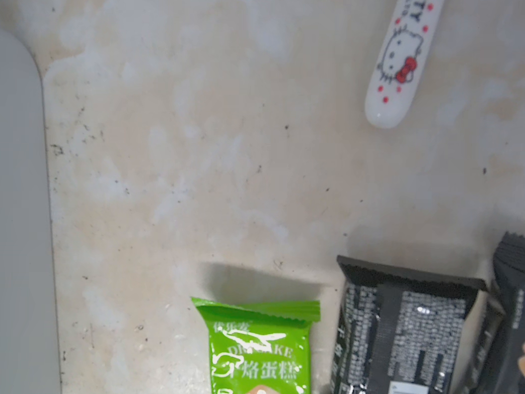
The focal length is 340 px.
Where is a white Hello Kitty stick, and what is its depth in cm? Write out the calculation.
Position in the image: (406, 43)
Endpoints: (391, 20), (433, 34)
Size in the image = sqrt((433 - 391)**2 + (34 - 20)**2) = 44 px
True size ~ 1.4 cm
Distance from the camera = focal length * true size / size in the image = 340 * 1.4 / 44 = 10.8 cm
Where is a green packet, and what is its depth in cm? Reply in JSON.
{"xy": [258, 335], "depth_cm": 13.8}
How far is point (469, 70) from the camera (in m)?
0.119
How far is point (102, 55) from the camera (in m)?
0.140
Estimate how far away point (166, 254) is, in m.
0.153
